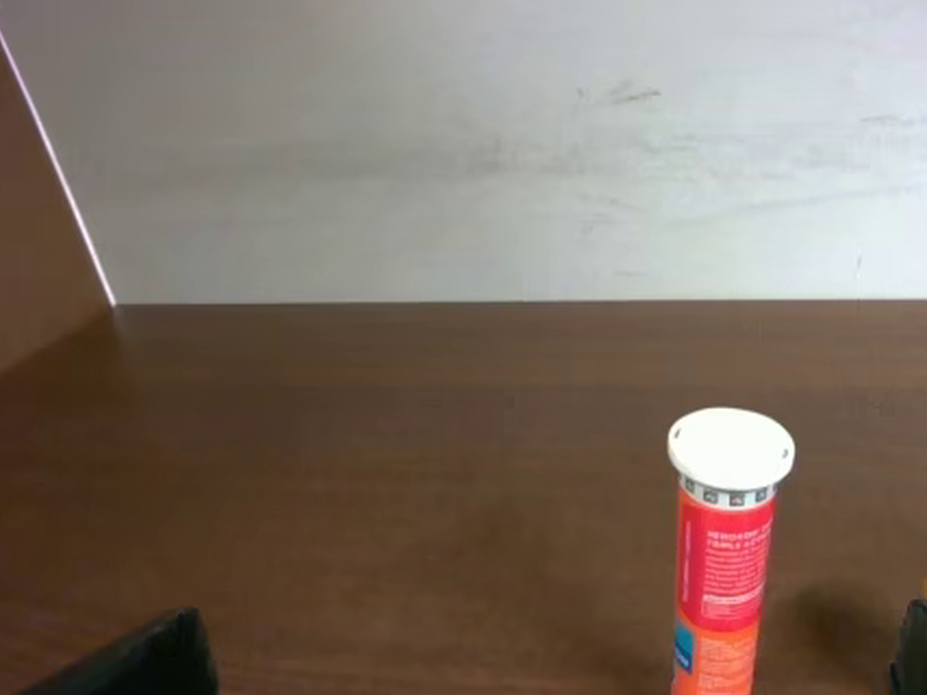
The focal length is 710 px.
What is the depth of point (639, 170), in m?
0.571
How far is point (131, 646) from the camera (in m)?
0.078
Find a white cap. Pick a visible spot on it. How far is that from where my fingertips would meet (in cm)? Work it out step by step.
Where the fingertips would meet: pixel (554, 642), depth ≈ 9.5 cm
White cap: pixel (728, 444), depth ≈ 18.9 cm
Forward = object depth - fingertip depth = 18.9 - 9.5 = 9.4 cm
Right of the fingertips ≈ 4.6 cm
Down from the fingertips ≈ -2.0 cm
Total distance = √(forward² + right² + down²) = √(9.4² + 4.6² + (-2.0)²) = 10.7 cm
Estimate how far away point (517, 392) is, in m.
0.505
